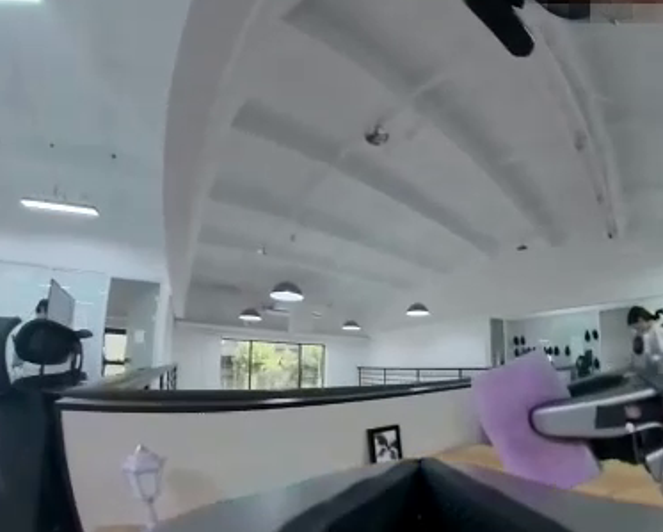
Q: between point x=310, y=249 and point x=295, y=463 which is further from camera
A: Point x=310, y=249.
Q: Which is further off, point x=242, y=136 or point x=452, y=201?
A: Point x=452, y=201.
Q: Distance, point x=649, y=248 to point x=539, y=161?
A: About 3.18 metres.
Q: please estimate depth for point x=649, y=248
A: About 2.76 metres.
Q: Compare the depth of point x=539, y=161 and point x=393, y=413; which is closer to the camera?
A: Point x=393, y=413.
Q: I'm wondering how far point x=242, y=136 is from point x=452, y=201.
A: About 3.01 metres.
